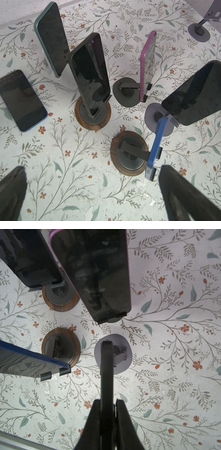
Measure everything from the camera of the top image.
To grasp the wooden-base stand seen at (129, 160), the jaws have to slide right.
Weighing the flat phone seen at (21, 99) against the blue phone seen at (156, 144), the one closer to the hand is the blue phone.
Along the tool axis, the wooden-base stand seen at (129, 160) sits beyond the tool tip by 17.1 centimeters.
